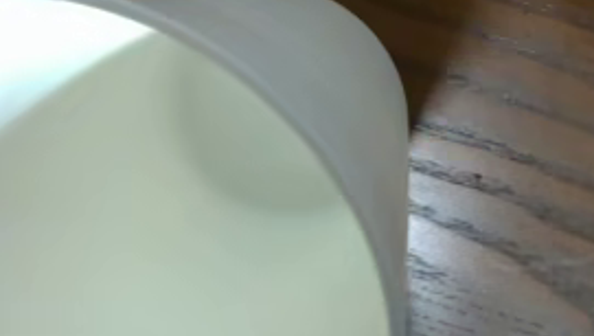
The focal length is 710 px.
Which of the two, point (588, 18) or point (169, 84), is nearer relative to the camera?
point (588, 18)

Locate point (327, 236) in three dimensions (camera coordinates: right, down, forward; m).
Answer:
(0.007, 0.015, 0.162)

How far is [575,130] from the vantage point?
148 millimetres

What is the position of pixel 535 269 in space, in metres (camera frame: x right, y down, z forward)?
(0.056, 0.024, 0.162)

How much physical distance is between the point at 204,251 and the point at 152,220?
1.3 cm

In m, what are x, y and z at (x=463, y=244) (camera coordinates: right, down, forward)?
(0.039, 0.018, 0.165)

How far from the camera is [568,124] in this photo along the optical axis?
0.148 meters

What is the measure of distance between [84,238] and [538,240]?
96 mm

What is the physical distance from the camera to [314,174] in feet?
0.548

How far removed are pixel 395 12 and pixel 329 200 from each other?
0.046 meters

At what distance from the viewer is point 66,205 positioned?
12.9 cm

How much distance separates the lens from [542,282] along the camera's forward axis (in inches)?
6.41

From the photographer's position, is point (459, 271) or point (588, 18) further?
point (459, 271)

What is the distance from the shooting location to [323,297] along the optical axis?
0.143 metres

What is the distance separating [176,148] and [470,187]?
0.067 m

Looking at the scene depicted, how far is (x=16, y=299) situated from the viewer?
0.384 ft

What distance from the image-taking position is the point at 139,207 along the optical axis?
147 millimetres

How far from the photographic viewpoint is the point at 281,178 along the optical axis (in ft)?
0.554
